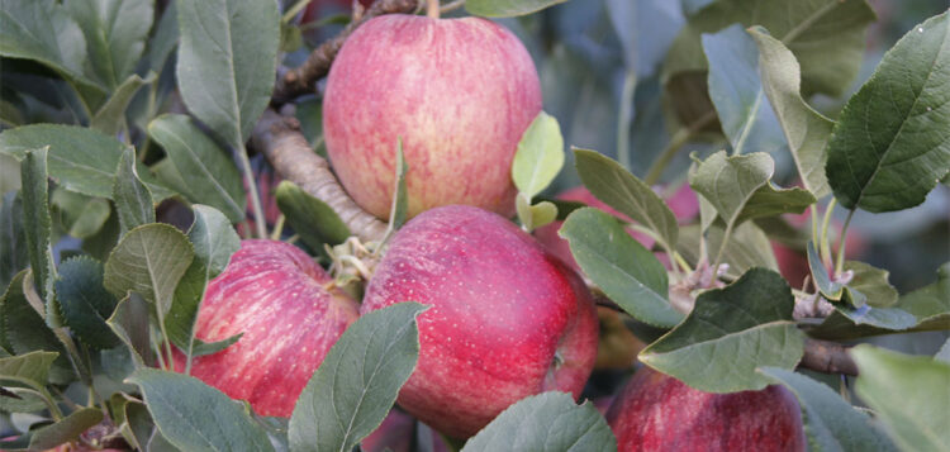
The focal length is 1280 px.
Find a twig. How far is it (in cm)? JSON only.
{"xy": [310, 172], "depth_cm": 53.2}
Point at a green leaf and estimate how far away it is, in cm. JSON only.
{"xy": [39, 228], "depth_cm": 40.9}
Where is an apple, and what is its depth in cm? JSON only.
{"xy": [483, 317], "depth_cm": 42.1}
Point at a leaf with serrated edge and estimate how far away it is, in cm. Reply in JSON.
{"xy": [732, 336], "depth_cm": 40.7}
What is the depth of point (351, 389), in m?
0.377
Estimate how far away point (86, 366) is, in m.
0.434
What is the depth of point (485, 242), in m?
0.442
